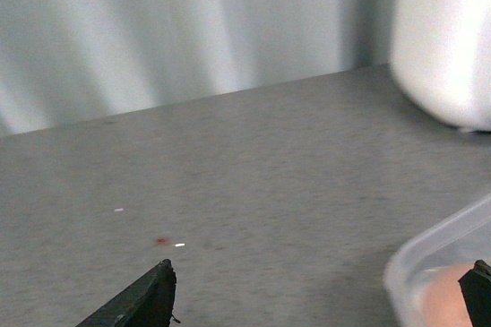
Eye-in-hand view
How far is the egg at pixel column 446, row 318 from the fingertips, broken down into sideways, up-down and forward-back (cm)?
right by 5.4 cm; down by 4.1 cm; forward by 2.0 cm

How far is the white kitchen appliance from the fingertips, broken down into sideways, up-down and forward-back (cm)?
right by 14.1 cm; up by 3.5 cm; forward by 21.4 cm

